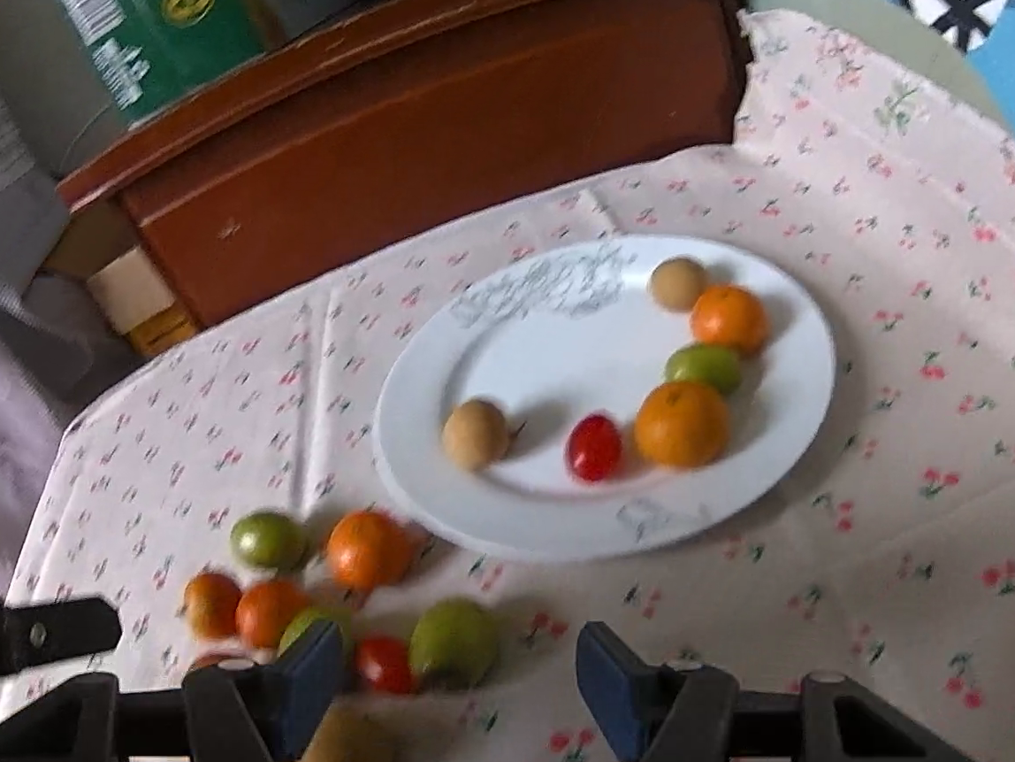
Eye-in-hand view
Moving the green fruit at x=456, y=634 over to the orange at x=683, y=422 requires a horizontal shift in the frame to the right.
The way the orange at x=683, y=422 must go, vertically in the frame, to land at the green fruit at x=456, y=634 is down.
toward the white plate at x=564, y=334, the camera-relative depth direction for the green fruit at x=456, y=634: farther
In image terms, the vertical direction the green fruit at x=456, y=634 must move to reach the red cherry tomato at x=594, y=446 is up.
In camera directions, the white plate at x=564, y=334 must be moved to the orange at x=683, y=422 by 2.5 cm to the right, 5.1 cm down and 9.6 cm back.
